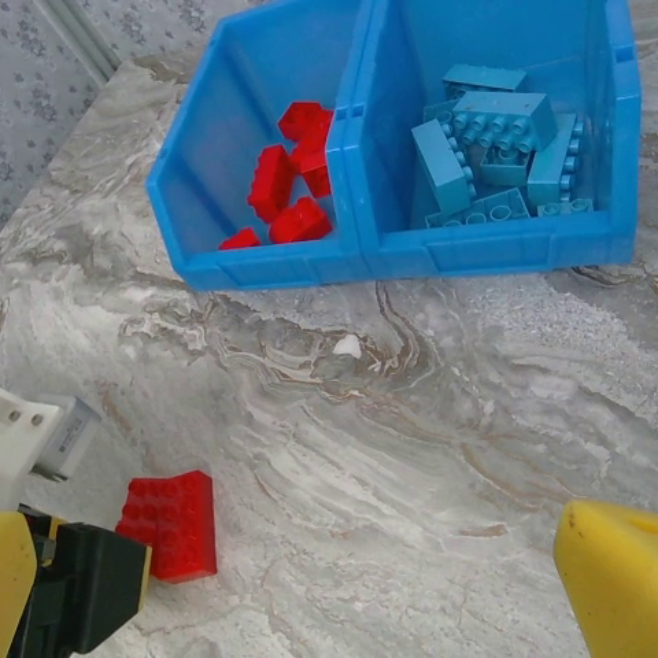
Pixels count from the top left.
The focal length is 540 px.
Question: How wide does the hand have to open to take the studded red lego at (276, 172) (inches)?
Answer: 1.3 in

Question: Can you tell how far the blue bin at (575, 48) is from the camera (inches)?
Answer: 16.5 in

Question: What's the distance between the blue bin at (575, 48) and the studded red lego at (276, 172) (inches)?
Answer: 10.1 in

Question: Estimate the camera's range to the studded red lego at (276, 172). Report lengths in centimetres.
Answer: 46.0 cm

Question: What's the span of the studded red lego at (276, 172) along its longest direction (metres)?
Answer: 0.068 m

